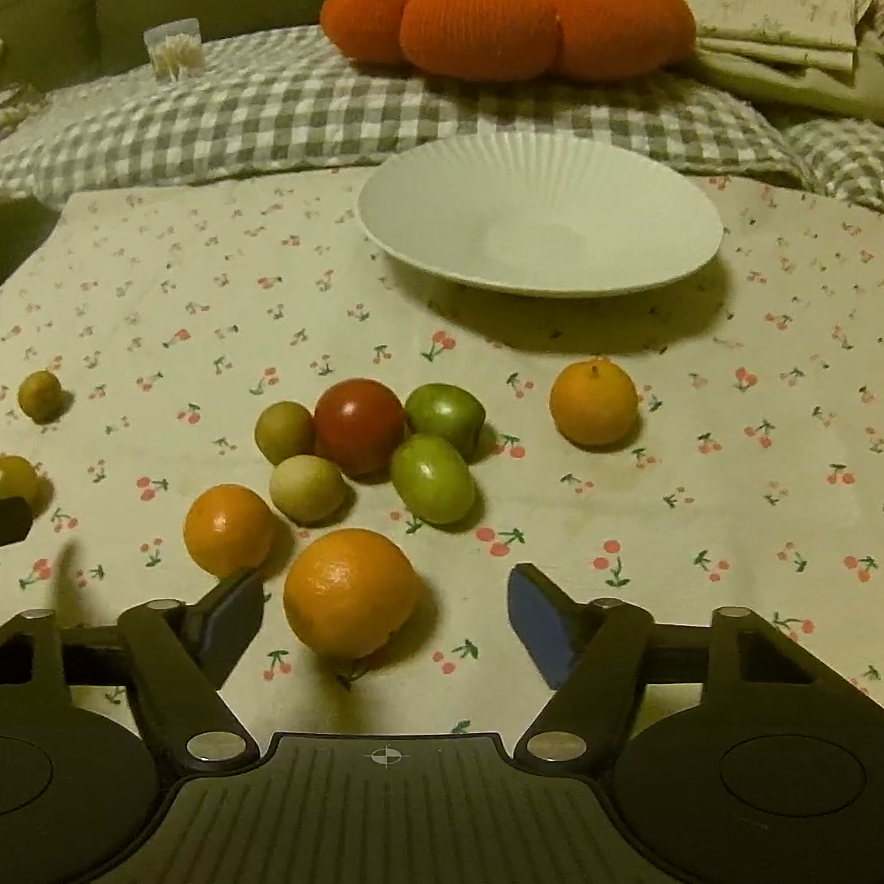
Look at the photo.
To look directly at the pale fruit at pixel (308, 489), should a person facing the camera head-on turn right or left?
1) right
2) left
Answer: 1
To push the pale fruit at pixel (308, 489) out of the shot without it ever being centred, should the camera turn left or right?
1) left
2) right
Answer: 2
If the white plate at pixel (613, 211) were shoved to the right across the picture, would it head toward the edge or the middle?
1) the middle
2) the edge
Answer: 2
